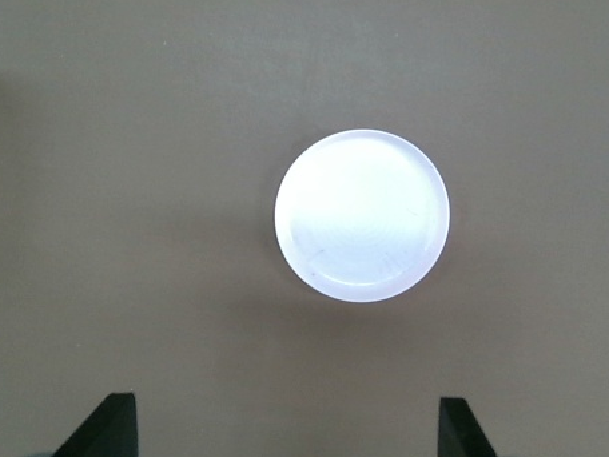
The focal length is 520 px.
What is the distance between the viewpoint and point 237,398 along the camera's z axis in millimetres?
600

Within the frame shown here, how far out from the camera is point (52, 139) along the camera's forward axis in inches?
21.91

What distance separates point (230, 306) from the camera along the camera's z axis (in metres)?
0.582

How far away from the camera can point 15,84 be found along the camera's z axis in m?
0.548

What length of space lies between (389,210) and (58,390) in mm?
432

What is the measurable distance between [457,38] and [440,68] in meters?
0.035

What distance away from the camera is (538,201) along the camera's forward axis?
54.7 centimetres

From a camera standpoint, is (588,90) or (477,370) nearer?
(588,90)

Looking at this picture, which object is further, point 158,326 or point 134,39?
point 158,326

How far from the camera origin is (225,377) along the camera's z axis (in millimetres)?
596

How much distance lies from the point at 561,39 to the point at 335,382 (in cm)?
44.3

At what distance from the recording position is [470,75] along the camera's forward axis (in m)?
0.527

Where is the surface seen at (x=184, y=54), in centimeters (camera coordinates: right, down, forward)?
(-12.3, -18.0, 53.5)

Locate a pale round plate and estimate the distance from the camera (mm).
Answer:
(361,214), 551 mm

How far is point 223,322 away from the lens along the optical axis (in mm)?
585

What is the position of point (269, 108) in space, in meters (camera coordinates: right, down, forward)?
(-0.037, -0.125, 0.542)

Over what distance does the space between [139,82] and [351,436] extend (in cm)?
46.0
